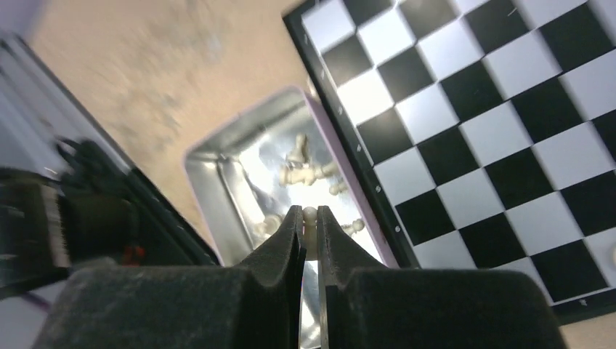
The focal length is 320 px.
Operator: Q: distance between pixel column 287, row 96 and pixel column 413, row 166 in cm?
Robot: Approximately 10.2 centimetres.
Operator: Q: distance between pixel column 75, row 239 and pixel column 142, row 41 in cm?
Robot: Approximately 20.3 centimetres.
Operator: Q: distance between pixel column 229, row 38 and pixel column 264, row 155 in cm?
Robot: Approximately 11.3 centimetres.
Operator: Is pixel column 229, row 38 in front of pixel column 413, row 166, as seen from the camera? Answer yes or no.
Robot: No.
